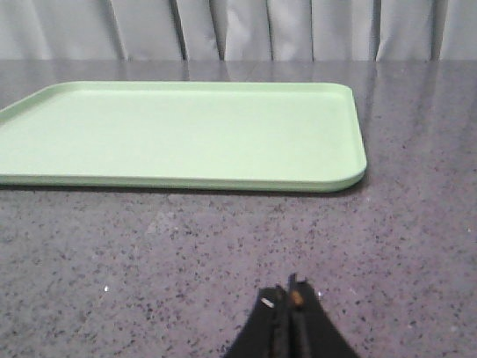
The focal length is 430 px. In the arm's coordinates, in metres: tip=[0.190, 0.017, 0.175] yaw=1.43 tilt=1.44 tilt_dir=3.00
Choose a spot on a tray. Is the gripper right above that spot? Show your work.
Tray: pixel (202, 135)
Where the gripper would land: below the image
Error right in the image ~ -0.080 m
Error up in the image ~ 0.311 m
Image right, in the arm's axes = (cos(yaw), sin(yaw)) = (cos(1.43), sin(1.43)) = (0.140, 0.990)
Image up, in the arm's axes = (-sin(yaw), cos(yaw)) = (-0.990, 0.140)
Move = error right * image right + error up * image up = -0.080 * (0.140, 0.990) + 0.311 * (-0.990, 0.140) = (-0.319, -0.036) m
New position = tip + move = (0.190, 0.017) + (-0.319, -0.036) = (-0.129, -0.019) m
Distance to move = sqrt((-0.319)**2 + (-0.036)**2) = 0.321 m
Lined up (within 0.02 m)? 0.321 >= 0.02, so no
